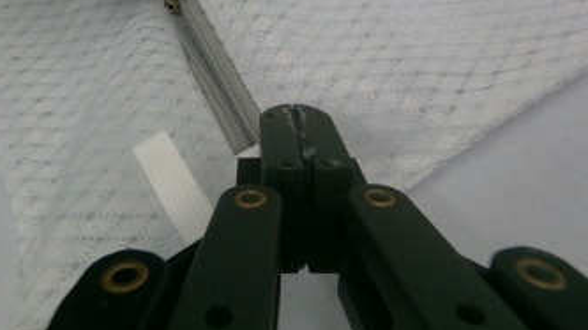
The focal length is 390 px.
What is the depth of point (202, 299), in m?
0.048
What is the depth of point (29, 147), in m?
0.130
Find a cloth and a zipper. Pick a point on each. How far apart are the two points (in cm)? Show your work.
Cloth: pixel (412, 23), depth ≈ 12.6 cm
Zipper: pixel (230, 99), depth ≈ 11.2 cm
Gap in the image plane ≈ 6.4 cm
Depth gap = 12.6 - 11.2 = 1.4 cm
Total distance = √(gap in the image plane² + depth gap²) = √(6.4² + 1.4²) = 6.6 cm
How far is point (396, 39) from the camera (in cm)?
12.4
